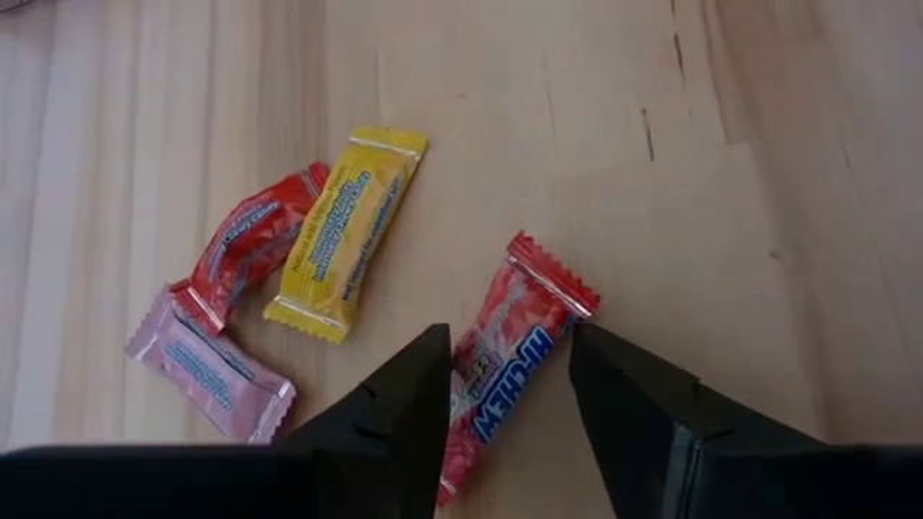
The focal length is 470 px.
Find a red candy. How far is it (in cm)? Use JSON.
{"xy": [248, 250], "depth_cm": 12.5}
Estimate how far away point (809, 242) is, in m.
0.09
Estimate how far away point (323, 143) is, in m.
0.13
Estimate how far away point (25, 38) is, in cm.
19.1
